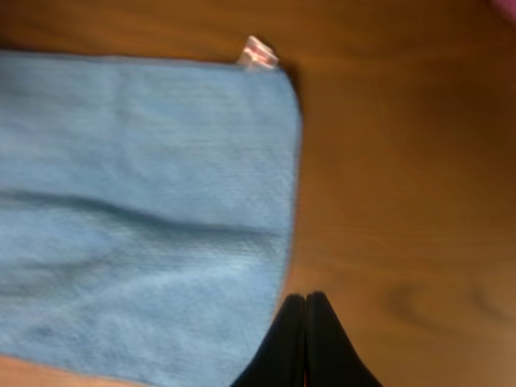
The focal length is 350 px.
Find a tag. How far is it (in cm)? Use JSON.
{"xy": [257, 58], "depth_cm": 29.9}
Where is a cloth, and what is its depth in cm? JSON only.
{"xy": [128, 154], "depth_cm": 29.5}
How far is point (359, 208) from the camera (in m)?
0.309
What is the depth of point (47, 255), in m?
0.293
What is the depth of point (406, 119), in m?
0.309
